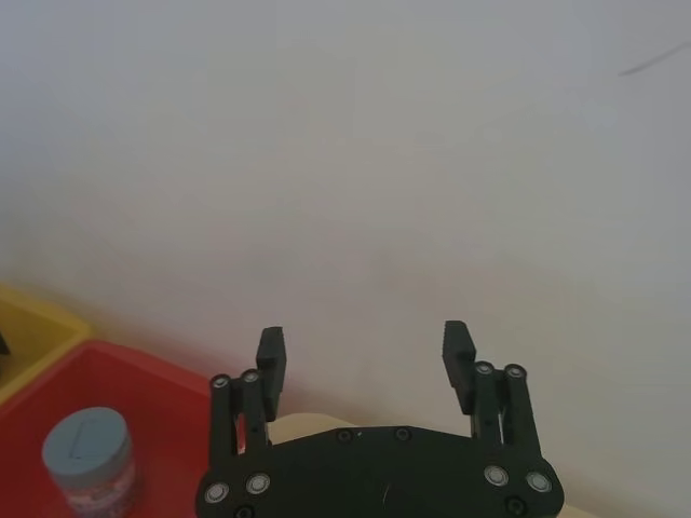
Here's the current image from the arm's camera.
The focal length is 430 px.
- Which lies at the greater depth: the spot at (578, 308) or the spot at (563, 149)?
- The spot at (578, 308)
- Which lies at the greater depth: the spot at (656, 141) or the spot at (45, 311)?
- The spot at (45, 311)
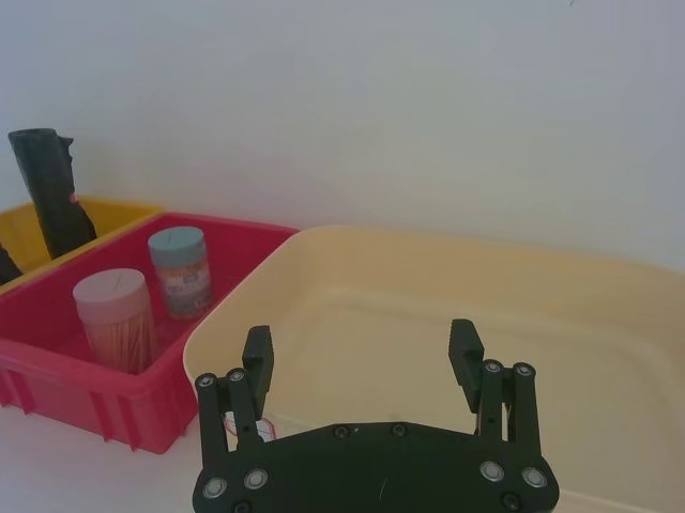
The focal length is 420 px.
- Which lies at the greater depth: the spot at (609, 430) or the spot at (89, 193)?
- The spot at (89, 193)
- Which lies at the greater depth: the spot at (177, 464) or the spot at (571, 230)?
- The spot at (571, 230)
